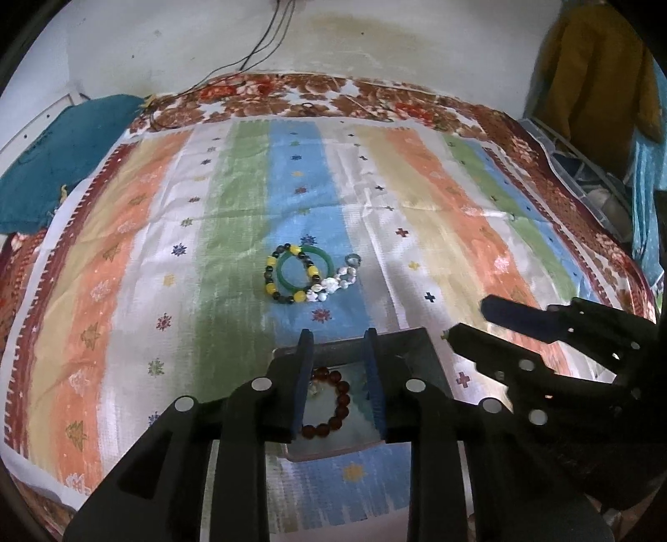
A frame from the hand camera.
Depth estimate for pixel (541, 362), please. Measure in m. 0.080m
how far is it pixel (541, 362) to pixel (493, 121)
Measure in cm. 117.4cm
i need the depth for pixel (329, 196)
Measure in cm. 41.7cm
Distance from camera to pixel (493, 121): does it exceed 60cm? Yes
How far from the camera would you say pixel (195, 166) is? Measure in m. 0.430m
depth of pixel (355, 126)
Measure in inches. 24.7in
